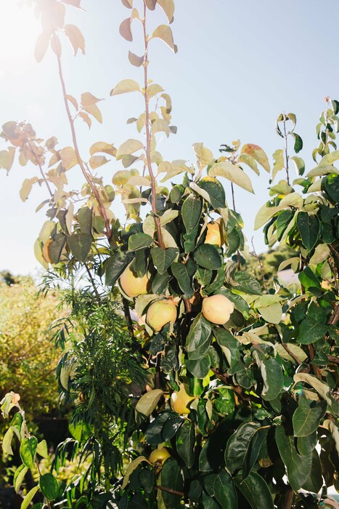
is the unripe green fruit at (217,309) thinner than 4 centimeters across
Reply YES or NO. NO
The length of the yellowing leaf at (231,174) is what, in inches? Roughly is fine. about 4 inches
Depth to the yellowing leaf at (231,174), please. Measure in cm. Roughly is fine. about 126 centimeters
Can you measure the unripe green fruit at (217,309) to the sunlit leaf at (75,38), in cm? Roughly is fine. about 65 centimeters
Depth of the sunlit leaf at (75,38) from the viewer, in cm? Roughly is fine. about 122 centimeters
